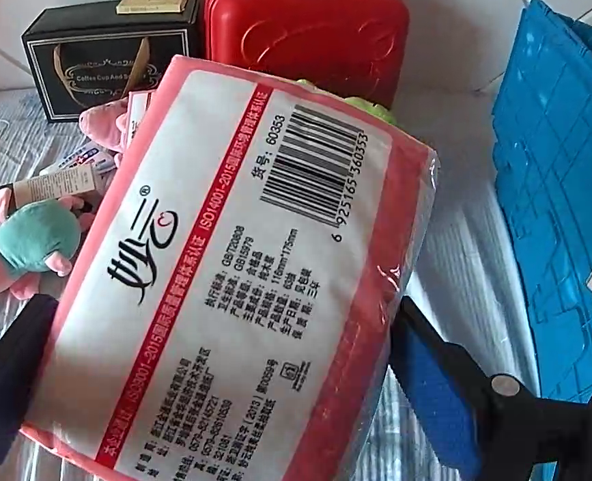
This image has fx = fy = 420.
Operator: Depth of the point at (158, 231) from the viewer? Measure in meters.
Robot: Approximately 0.093 meters.
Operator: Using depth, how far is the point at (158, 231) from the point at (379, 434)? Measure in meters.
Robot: Approximately 0.395 meters.
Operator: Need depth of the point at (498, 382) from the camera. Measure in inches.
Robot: Approximately 3.2 inches.
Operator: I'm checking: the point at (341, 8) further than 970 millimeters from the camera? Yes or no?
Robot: No.
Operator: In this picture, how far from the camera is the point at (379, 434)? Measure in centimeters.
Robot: Approximately 40.6 centimeters.
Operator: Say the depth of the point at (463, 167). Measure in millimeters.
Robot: Approximately 657 millimeters.
